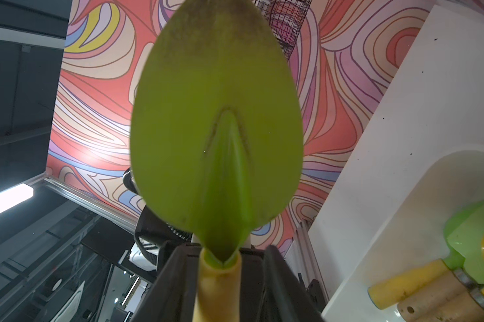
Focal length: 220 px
[request] What is the projected distance from the fingertips to the wooden handle seen at x=389, y=292 along the approach direction in cm? Return JSON.
[reply] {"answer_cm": 11.0}
[request] How far across, left or right, is the wooden handle seen at x=389, y=292 from the jaws in cm? Return JSON. Use signs: + is right.
[reply] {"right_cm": 21.5}
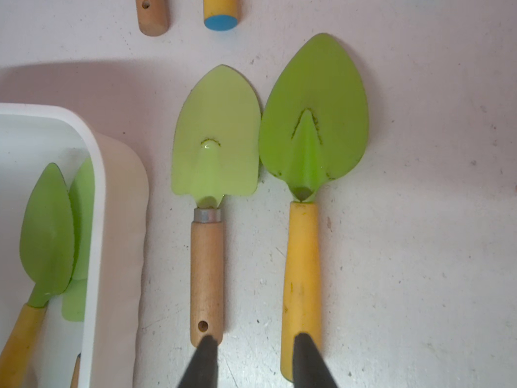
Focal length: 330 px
[request] What is the projected distance from the fingertips to the green blade seen at x=215, y=152 along the approach direction in cm? Return JSON.
[reply] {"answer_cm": 15.4}
[request] How far across, left or right, is the yellow handle seen at x=304, y=273 from the jaws in cm? Return JSON. Use signs: + is right.
[reply] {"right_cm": 2.9}
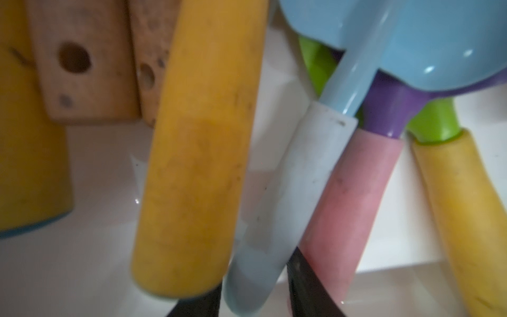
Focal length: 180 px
[request] How far across, left or right, is the yellow handle seen at x=463, y=213 from the jaws in cm? Return JSON. Positive means right.
[reply] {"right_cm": 8.1}
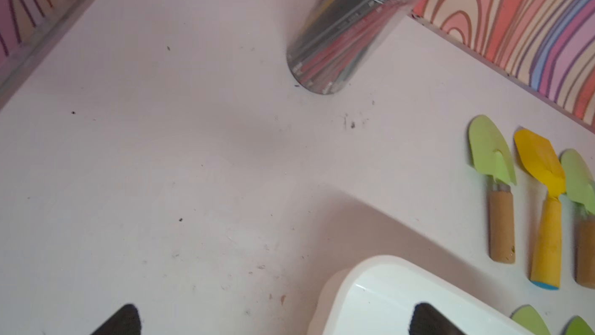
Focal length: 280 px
[request] How far across, left or right, is the yellow handle seen at x=547, y=259 from the jaws in cm? Return JSON. Use signs: + is right.
[reply] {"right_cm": 32.2}
